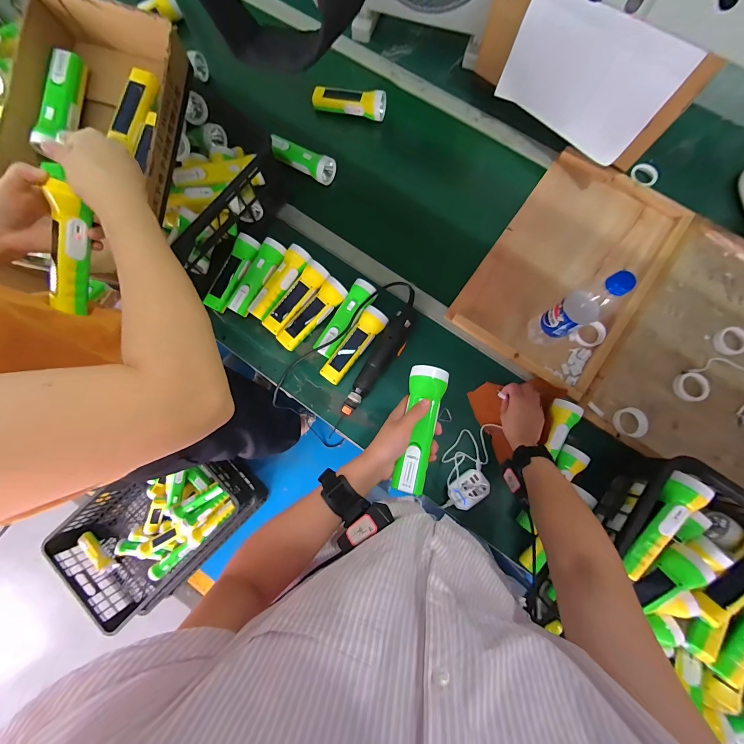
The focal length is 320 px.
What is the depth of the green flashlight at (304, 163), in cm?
72.5
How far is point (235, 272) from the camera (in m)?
0.646
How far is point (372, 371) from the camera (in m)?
0.611
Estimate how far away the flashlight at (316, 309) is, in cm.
65.3
